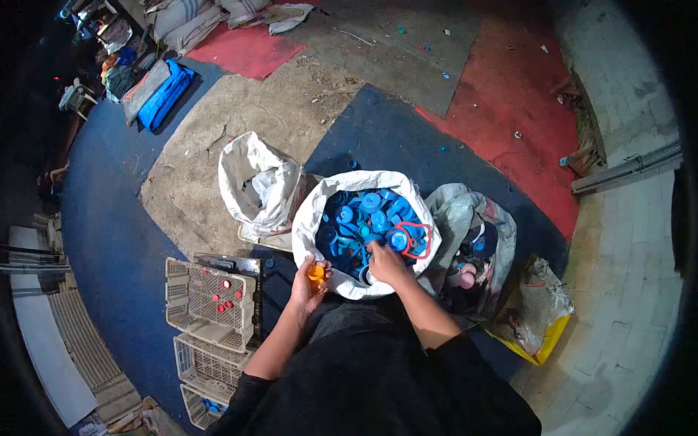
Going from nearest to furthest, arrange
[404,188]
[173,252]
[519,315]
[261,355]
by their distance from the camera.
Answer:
[261,355] → [404,188] → [519,315] → [173,252]

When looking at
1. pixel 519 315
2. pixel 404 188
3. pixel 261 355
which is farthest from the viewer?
pixel 519 315

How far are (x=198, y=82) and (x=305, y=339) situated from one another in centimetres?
219.6

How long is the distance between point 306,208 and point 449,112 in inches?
63.36

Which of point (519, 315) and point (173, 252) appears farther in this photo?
point (173, 252)

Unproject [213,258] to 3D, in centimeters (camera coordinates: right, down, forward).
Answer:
(-68.5, 20.7, 99.7)

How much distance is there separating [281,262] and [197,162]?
3.419 ft

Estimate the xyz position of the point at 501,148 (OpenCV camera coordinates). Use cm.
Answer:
(129.3, -58.8, 154.9)

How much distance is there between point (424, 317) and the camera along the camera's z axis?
1.429 feet

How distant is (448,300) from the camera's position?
0.770 meters

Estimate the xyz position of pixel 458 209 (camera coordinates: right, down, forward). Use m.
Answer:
(0.374, -0.031, 0.719)

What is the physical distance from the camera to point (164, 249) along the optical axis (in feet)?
4.525

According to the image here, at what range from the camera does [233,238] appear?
4.577 feet

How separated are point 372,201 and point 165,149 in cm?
190.1

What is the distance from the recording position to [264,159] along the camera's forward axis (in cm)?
73.8

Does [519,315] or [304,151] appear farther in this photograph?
[304,151]

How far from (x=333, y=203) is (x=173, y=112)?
1.943 m

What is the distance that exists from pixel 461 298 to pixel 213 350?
1.175 metres

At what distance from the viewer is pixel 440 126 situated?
1.530 metres

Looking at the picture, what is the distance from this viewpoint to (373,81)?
1.596 meters

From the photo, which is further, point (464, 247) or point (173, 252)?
point (173, 252)

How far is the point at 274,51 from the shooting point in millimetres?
1534

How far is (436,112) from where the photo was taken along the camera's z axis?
1566 mm
